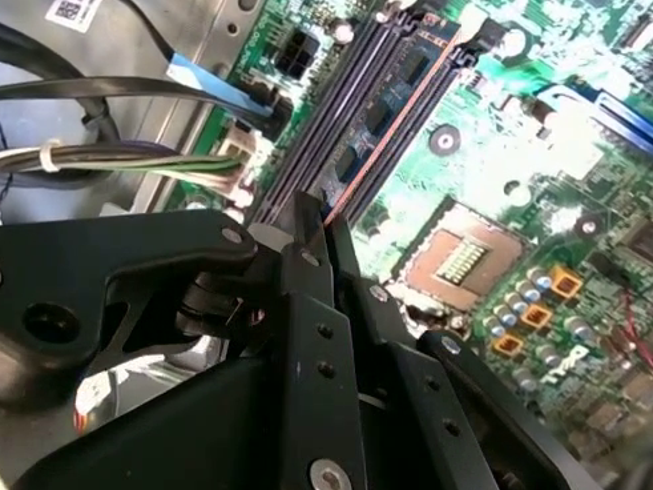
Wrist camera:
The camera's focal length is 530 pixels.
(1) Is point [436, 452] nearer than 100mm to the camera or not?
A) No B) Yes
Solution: B
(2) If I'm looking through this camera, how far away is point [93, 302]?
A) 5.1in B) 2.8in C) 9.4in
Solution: B
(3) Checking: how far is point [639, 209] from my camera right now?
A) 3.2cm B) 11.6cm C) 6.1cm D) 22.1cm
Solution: D
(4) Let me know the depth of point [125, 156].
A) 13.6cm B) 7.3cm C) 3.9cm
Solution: A
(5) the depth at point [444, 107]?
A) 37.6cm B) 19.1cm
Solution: B
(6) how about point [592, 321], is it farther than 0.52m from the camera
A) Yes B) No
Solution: B
